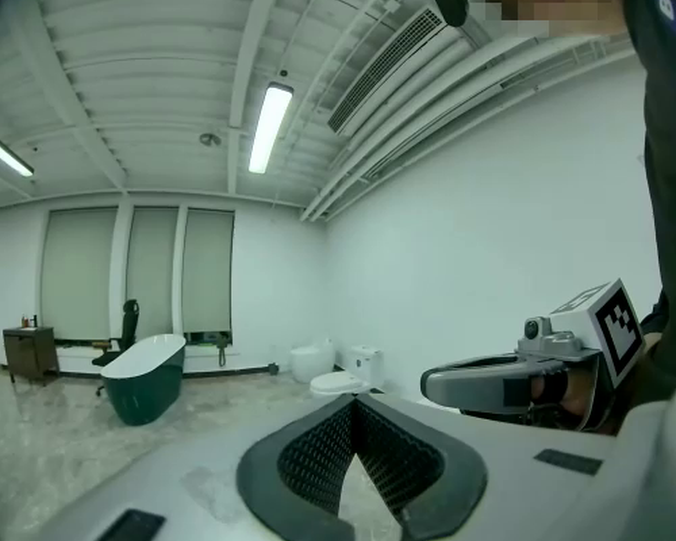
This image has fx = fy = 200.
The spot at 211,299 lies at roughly 2.91 m from the camera.
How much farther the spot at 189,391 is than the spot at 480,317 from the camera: 0.77 m.
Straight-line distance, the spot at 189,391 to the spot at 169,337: 0.77 m.
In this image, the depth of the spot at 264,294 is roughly 3.14 m.
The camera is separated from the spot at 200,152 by 2.14 m.
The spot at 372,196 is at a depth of 2.53 m.
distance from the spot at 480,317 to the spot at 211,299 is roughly 3.44 m
